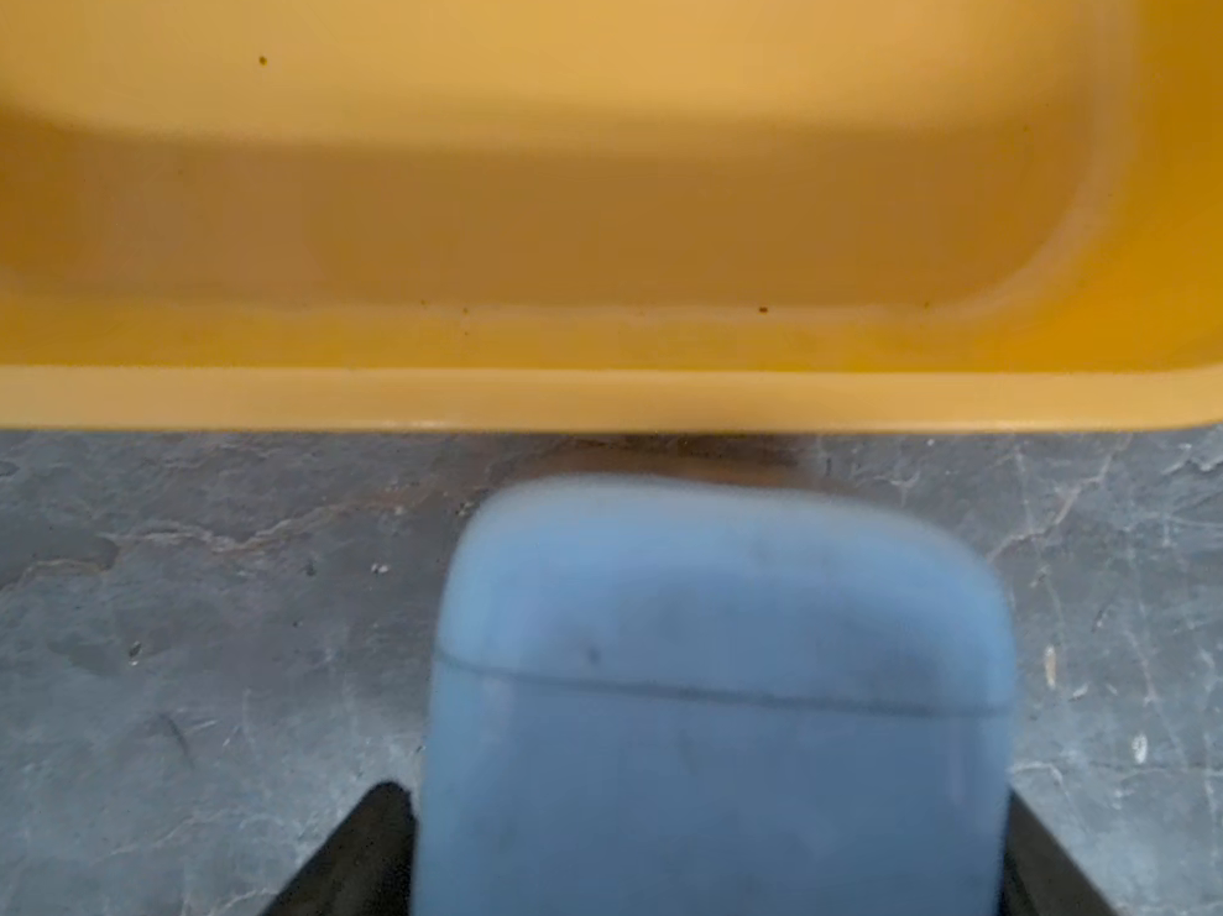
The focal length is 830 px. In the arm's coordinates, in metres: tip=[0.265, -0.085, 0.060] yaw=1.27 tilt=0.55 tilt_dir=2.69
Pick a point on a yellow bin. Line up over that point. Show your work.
Yellow bin: at (102, 36)
Where the gripper would land: (669, 836)
Offset right in the image ≈ -0.091 m
Offset up in the image ≈ 0.107 m
Image right, in the arm's axes = (cos(yaw), sin(yaw)) = (cos(1.27), sin(1.27)) = (0.296, 0.955)
Image up, in the arm's axes = (-sin(yaw), cos(yaw)) = (-0.955, 0.296)
Move = offset right × image right + offset up × image up = -0.091 × (0.296, 0.955) + 0.107 × (-0.955, 0.296) = (-0.129, -0.055) m
Target = tip + move = (0.265, -0.085) + (-0.129, -0.055) = (0.136, -0.140) m
Length of the move = √((-0.129)² + (-0.055)²) = 0.140 m
Lined up to begin with (within 0.02 m)? 0.140 ≥ 0.02, so no
